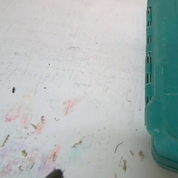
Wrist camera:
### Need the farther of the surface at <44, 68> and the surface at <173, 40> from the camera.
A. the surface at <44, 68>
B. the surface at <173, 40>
A

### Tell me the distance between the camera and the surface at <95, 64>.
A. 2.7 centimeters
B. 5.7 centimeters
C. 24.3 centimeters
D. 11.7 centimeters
C

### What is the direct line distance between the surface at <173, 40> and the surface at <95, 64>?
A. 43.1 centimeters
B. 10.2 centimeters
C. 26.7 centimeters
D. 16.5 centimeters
B

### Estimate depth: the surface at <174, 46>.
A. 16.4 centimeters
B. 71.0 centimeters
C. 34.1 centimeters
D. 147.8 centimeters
A

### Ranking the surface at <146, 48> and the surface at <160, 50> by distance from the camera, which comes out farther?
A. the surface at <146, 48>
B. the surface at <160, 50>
A

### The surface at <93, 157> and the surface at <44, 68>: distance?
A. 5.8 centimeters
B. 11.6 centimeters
B

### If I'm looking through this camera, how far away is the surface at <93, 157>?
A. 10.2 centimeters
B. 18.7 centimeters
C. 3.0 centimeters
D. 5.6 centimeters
B

